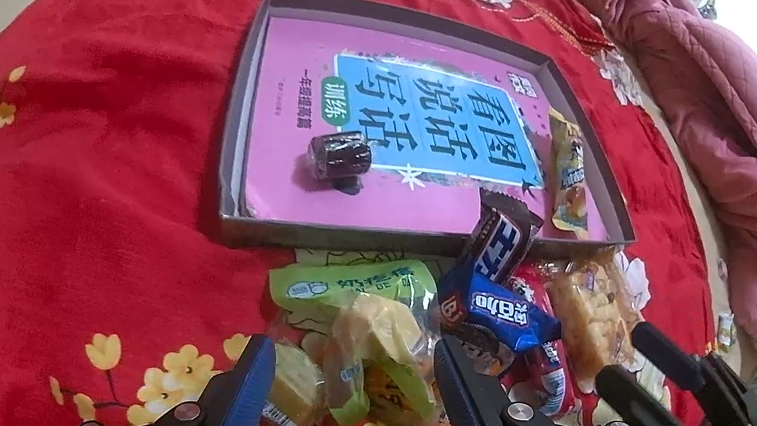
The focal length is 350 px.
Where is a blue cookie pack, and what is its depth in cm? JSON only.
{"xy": [497, 312], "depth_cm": 15.5}
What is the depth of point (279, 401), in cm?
13.6
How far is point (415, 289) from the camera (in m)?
0.160
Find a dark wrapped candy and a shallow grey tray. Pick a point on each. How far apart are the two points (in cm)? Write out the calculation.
Dark wrapped candy: pixel (338, 154), depth ≈ 18.6 cm
Shallow grey tray: pixel (233, 157), depth ≈ 17.8 cm
Difference across the image ≈ 5.6 cm
Depth difference = 18.6 - 17.8 = 0.8 cm
Total distance = √(difference across the image² + depth difference²) = √(5.6² + 0.8²) = 5.7 cm
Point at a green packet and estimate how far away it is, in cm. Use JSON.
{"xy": [348, 286], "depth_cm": 15.8}
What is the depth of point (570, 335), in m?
0.202
